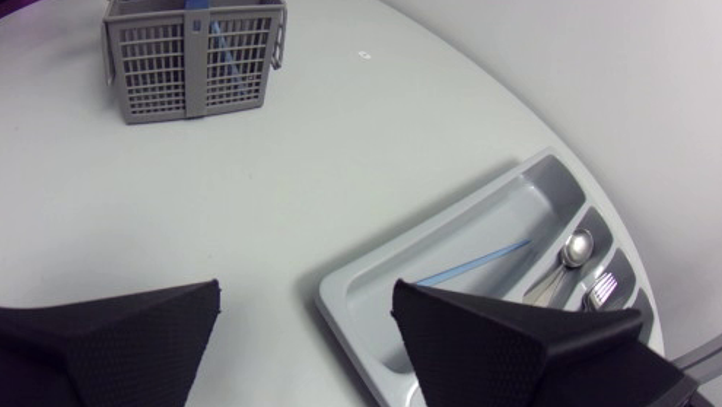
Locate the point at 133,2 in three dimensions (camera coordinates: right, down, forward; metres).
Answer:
(-0.191, -0.181, 0.200)

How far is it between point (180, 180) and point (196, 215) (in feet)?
0.125

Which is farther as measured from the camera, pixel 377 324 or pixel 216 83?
pixel 216 83

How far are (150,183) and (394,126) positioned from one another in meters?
0.266

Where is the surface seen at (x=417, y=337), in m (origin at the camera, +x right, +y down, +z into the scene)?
(0.018, 0.040, 0.093)

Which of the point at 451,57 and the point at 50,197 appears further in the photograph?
the point at 451,57

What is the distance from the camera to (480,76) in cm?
57.0

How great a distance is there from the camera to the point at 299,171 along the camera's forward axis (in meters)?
0.290

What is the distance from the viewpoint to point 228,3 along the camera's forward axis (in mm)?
253

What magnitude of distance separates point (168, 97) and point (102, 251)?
0.149 meters

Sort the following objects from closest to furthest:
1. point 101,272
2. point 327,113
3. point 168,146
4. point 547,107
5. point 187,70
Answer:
point 101,272 < point 187,70 < point 168,146 < point 327,113 < point 547,107

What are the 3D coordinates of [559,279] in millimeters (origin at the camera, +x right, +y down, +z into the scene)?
(226, 83, 318)

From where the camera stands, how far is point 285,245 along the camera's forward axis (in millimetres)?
244

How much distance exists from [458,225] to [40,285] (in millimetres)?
346

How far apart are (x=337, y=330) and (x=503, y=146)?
369 mm

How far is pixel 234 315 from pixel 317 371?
67mm

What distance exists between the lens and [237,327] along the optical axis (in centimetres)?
19.7

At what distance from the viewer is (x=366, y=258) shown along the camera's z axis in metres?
0.219

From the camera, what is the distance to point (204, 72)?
244 mm

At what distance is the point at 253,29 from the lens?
23.8 centimetres

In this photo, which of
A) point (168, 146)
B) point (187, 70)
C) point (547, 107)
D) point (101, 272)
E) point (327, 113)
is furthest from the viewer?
point (547, 107)

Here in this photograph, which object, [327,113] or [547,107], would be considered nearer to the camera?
[327,113]

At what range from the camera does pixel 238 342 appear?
0.191 metres
